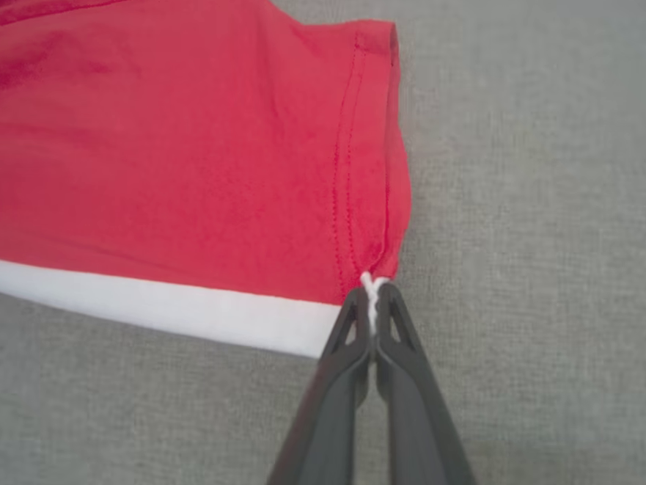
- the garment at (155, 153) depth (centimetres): 20.0
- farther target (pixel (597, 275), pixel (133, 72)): pixel (133, 72)
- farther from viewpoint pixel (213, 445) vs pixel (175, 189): pixel (175, 189)
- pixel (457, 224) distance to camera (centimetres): 15.3
